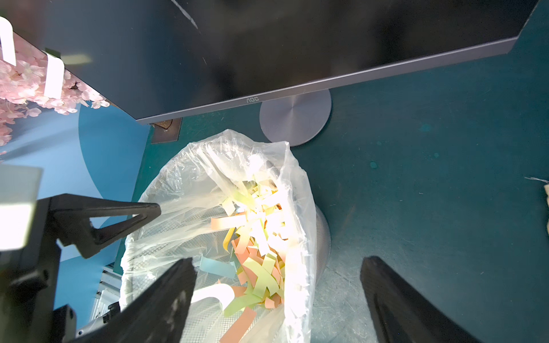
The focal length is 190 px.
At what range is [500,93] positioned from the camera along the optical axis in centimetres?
34.9

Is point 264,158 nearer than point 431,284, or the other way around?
point 264,158

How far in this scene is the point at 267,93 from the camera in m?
0.303

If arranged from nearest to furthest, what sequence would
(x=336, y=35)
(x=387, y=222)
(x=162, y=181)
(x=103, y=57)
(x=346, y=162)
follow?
(x=336, y=35) < (x=162, y=181) < (x=103, y=57) < (x=387, y=222) < (x=346, y=162)

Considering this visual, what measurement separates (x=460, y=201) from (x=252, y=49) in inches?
16.28

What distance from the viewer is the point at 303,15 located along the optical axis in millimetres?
208

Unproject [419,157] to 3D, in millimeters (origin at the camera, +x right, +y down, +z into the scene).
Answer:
(284, -9, 375)

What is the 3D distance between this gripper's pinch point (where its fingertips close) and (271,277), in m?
0.272

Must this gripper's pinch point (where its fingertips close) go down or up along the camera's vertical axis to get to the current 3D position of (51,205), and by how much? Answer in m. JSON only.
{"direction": "up", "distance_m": 0.019}

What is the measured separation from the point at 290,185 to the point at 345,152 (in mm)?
297

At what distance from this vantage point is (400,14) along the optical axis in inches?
7.58

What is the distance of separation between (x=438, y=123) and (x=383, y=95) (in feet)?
0.392

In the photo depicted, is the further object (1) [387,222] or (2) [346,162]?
(2) [346,162]

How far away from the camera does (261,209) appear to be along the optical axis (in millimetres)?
372

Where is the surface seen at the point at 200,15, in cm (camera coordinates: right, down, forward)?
(-8.8, -16.1, 22.6)

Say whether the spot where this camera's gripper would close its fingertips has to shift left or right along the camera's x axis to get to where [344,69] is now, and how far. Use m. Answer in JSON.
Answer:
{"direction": "right", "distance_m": 0.086}

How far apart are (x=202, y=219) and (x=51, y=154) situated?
58.7 cm

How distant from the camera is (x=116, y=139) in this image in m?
0.699

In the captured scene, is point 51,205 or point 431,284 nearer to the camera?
point 51,205

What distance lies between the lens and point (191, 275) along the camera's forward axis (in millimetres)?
94

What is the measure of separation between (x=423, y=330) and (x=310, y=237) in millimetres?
108

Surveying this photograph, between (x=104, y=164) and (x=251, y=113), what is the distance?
0.553 m

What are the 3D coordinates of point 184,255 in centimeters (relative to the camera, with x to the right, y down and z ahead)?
(-13.8, 13.4, 29.3)

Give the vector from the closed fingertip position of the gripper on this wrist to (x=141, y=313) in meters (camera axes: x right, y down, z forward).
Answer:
(-0.047, -0.007, -0.034)

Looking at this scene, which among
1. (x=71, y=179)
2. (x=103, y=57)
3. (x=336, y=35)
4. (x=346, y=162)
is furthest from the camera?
(x=71, y=179)

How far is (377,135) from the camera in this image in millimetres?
418

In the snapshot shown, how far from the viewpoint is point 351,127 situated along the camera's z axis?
445 millimetres
